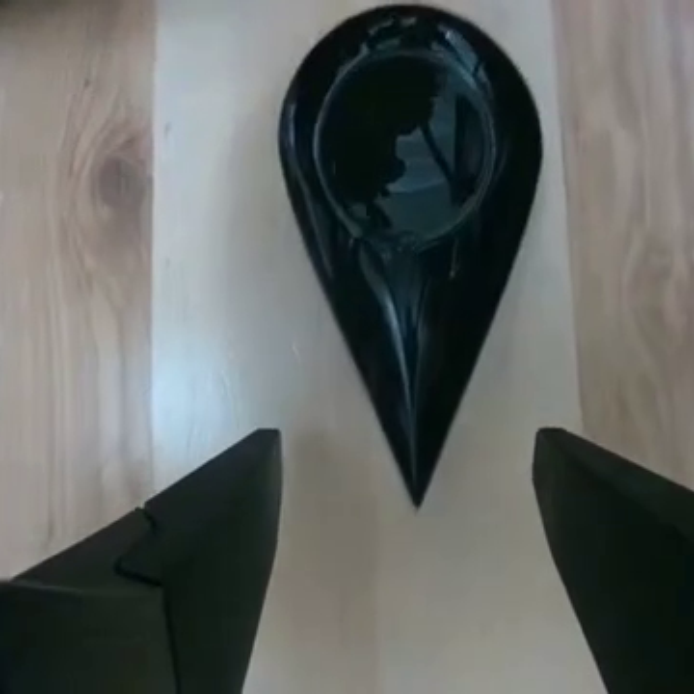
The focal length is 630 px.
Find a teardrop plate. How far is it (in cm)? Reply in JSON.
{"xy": [407, 213], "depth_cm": 12.1}
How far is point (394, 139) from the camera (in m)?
0.12
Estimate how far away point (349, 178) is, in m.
0.12
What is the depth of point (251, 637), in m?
0.09
